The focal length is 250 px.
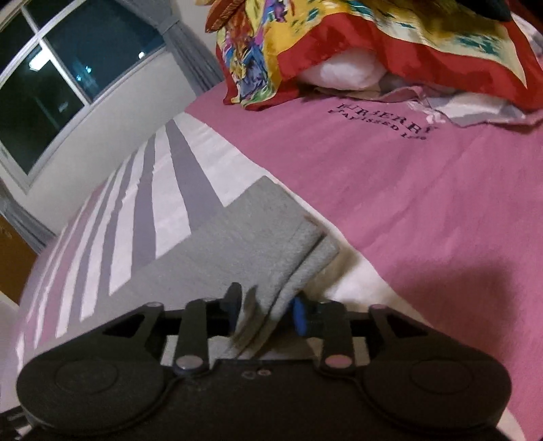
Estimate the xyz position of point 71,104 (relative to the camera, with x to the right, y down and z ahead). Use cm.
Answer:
(-150.0, -97.3, 129.6)

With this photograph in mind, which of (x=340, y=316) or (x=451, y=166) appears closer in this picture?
(x=340, y=316)

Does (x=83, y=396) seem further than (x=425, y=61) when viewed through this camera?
No

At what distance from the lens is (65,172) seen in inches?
57.32

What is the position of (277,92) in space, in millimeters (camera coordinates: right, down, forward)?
(20, -269, 434)

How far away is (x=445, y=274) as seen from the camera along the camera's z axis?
124 mm

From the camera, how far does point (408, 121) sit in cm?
23.6

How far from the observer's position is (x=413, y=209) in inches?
6.47

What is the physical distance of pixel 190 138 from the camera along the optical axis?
22.07 inches

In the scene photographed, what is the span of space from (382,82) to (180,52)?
172.6 centimetres

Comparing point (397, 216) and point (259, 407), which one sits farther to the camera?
point (397, 216)

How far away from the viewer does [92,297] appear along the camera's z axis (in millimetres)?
324

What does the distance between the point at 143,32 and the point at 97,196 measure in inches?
56.87

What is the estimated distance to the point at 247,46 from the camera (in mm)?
417

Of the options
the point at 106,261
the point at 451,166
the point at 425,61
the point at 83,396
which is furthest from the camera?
the point at 106,261

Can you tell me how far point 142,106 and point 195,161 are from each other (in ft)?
5.20

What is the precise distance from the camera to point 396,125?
239 mm

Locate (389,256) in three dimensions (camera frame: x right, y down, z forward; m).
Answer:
(0.081, 0.017, 0.153)

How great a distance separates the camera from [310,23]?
0.25 metres

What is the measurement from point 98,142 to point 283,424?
6.776 ft

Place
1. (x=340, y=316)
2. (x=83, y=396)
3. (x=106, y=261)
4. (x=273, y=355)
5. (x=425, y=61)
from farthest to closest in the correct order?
(x=106, y=261)
(x=425, y=61)
(x=273, y=355)
(x=340, y=316)
(x=83, y=396)

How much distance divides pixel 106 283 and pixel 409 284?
1.261 ft

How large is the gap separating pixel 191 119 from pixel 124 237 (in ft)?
1.68
